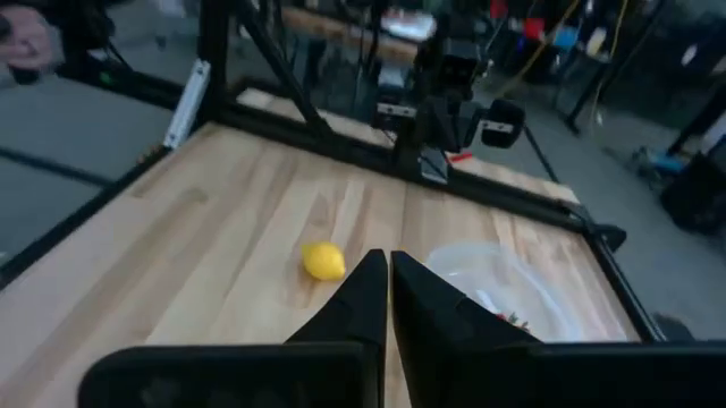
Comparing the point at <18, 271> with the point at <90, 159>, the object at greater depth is the point at <90, 159>.
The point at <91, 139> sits 1917 millimeters from the camera.
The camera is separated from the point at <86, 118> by 2042 millimeters.
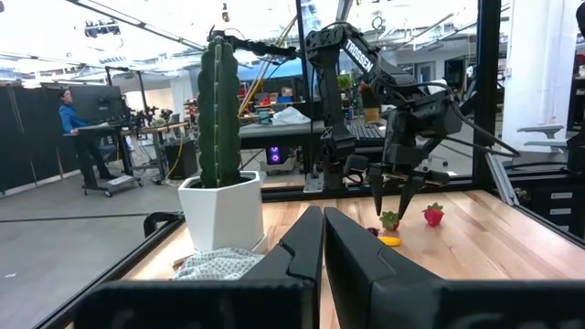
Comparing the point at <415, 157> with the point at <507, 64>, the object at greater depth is the point at <507, 64>.
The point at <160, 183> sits 3660 millimeters from the camera.
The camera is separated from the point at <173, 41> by 4315 millimeters.
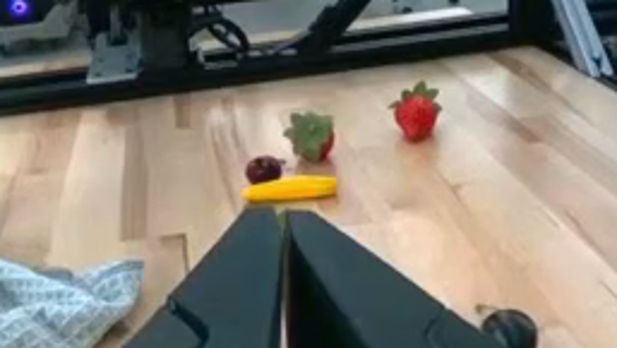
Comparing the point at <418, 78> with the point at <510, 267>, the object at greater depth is the point at <418, 78>.
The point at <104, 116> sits 685 millimeters from the camera.
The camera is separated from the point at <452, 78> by 722 millimeters.
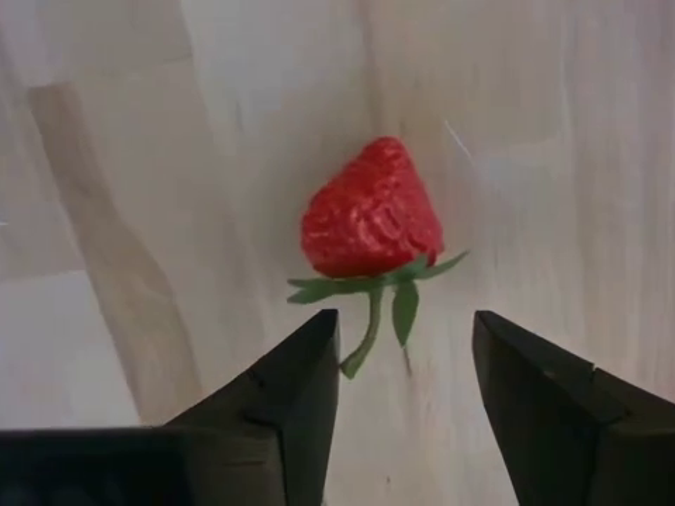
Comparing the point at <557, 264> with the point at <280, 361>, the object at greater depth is the point at <557, 264>.
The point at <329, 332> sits 93 millimeters from the camera.
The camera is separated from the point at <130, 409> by 151 millimeters.
